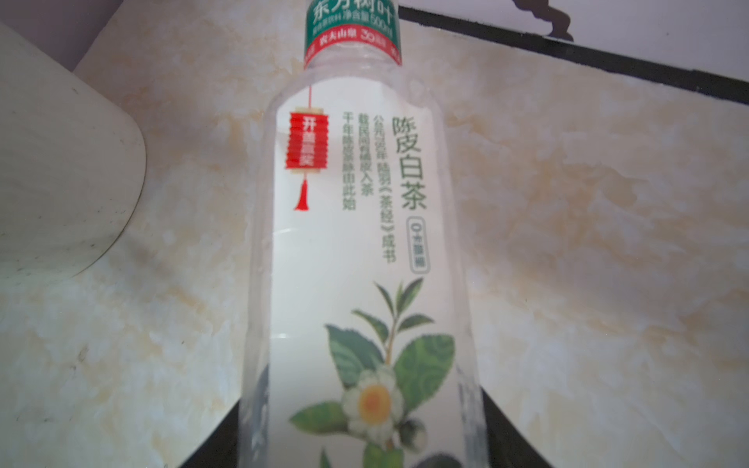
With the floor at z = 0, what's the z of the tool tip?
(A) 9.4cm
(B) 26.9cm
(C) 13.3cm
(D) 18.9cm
C
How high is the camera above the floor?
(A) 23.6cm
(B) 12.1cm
A
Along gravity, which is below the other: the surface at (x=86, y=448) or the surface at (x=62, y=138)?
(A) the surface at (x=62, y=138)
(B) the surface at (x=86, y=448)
B
